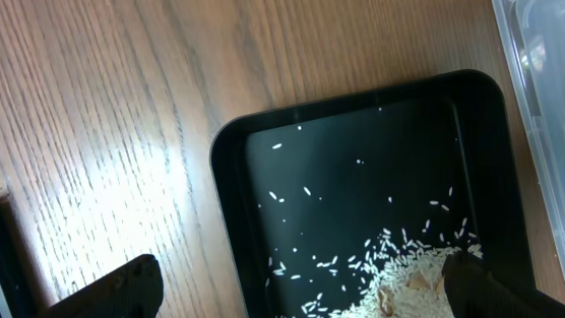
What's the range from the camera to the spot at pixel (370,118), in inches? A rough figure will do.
approx. 9 in
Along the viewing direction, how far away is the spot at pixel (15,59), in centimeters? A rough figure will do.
approx. 23 cm
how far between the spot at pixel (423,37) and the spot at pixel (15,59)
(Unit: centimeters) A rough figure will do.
approx. 29 cm
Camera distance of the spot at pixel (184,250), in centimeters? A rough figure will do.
approx. 25 cm
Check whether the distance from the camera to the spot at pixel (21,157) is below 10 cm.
no
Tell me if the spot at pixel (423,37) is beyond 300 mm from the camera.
no
